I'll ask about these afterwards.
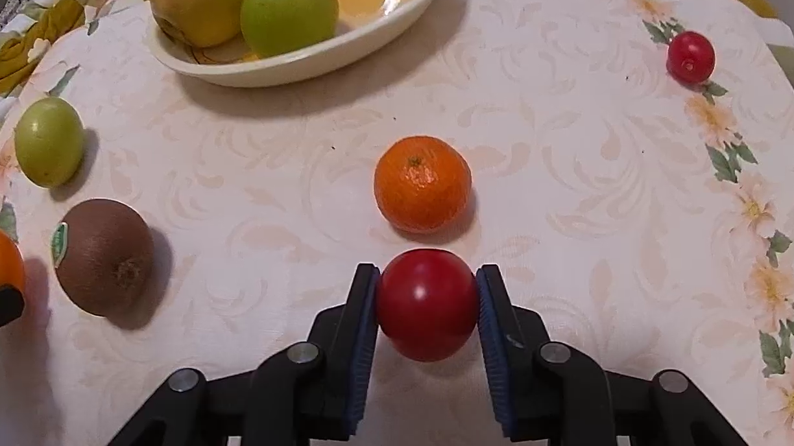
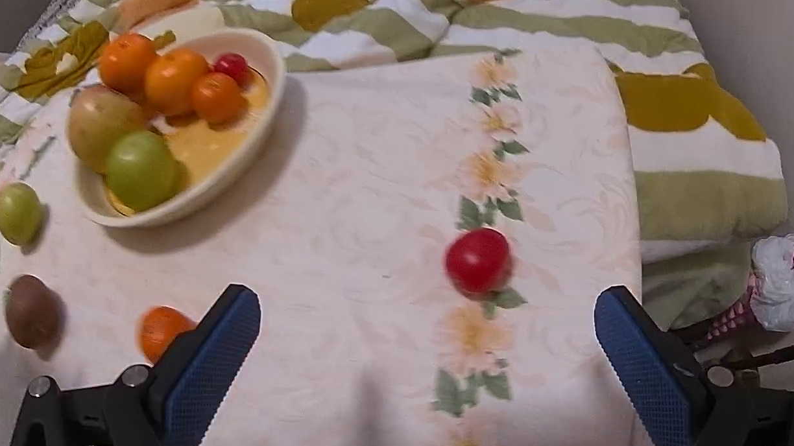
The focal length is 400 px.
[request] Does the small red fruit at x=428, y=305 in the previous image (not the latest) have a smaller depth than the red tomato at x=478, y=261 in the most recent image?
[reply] Yes.
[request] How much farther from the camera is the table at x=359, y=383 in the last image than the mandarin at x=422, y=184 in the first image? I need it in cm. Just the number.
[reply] 3.8
